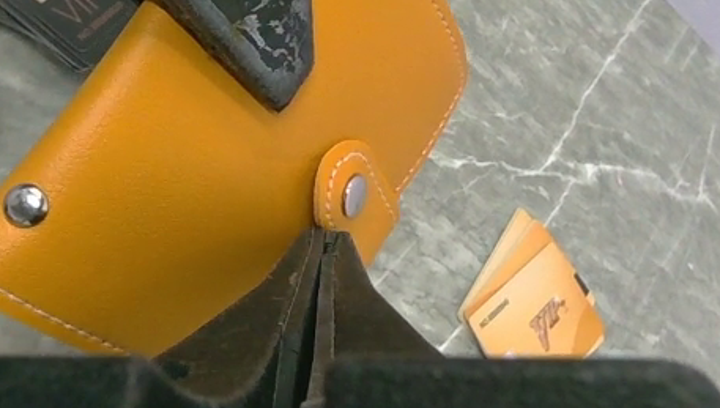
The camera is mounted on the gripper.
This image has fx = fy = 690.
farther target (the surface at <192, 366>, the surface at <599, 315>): the surface at <599, 315>
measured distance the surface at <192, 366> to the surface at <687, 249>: 455 millimetres
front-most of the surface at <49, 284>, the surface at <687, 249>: the surface at <49, 284>
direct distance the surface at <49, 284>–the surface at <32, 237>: 8 millimetres
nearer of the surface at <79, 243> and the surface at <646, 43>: the surface at <79, 243>
